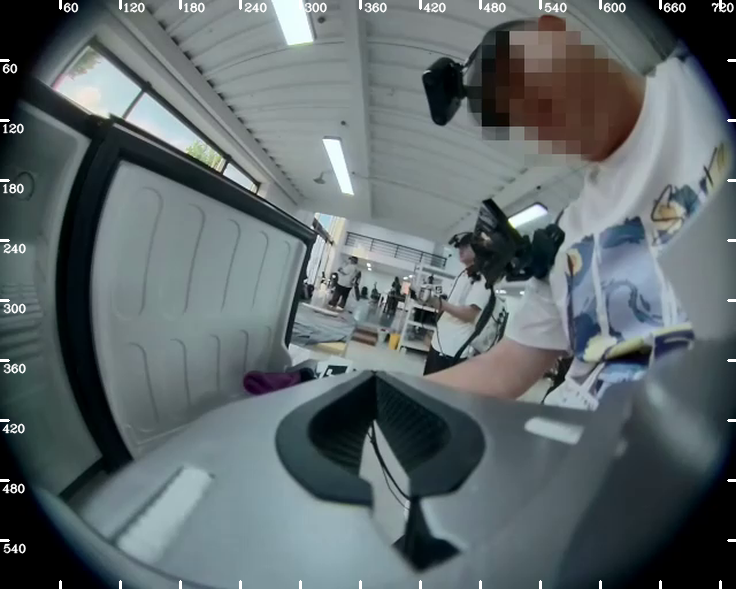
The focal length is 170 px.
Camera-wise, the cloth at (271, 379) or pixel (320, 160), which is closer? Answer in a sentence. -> The closer one is the cloth at (271, 379).
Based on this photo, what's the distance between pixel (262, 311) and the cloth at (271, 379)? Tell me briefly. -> Approximately 0.12 m.
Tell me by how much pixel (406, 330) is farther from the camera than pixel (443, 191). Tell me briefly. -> Around 0.80 m, I think.
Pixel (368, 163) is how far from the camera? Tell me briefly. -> About 1.96 m from the camera.
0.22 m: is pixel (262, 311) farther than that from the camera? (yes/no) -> yes
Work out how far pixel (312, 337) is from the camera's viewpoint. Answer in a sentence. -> Its depth is about 0.90 m.
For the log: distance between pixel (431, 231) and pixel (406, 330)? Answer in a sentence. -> I get 2.08 m.
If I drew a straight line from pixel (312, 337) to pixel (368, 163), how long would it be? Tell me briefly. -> approx 2.17 m
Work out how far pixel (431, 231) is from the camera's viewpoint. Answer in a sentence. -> I'd say 3.41 m.
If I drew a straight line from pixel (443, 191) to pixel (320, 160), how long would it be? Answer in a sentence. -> The distance is about 1.90 m.
